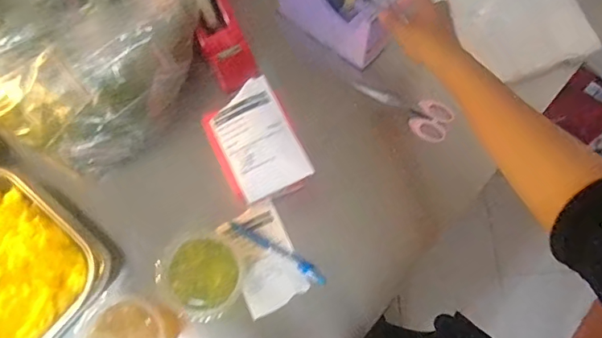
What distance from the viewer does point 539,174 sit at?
1.376 ft

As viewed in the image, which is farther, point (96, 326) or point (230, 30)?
point (230, 30)

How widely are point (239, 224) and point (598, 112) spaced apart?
1200mm

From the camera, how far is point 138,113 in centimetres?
56.8

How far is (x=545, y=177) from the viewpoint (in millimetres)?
416

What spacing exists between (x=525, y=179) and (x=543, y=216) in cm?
3.6

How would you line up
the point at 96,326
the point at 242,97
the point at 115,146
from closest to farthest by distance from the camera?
the point at 96,326, the point at 242,97, the point at 115,146

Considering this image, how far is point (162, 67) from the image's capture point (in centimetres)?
54.7

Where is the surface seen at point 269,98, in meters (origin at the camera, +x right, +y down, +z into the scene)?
(-0.035, -0.078, 0.523)

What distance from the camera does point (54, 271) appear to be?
1.722 ft

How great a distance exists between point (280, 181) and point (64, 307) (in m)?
0.273

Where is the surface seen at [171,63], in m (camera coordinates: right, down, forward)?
(-0.151, -0.122, 0.552)

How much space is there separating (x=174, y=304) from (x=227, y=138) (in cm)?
18.1

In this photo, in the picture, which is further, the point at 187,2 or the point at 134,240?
the point at 134,240

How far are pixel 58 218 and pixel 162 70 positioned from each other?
204mm

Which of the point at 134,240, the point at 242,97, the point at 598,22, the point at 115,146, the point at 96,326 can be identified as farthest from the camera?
the point at 598,22

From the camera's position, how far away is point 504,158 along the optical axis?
1.447 feet

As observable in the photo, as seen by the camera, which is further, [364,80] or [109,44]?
[364,80]

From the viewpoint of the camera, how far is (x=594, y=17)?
130.3cm

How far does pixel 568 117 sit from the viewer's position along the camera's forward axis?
4.463 feet

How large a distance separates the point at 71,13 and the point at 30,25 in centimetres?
4.5

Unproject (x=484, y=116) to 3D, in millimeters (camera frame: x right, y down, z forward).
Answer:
(173, -50, 447)

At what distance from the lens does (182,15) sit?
53.2cm
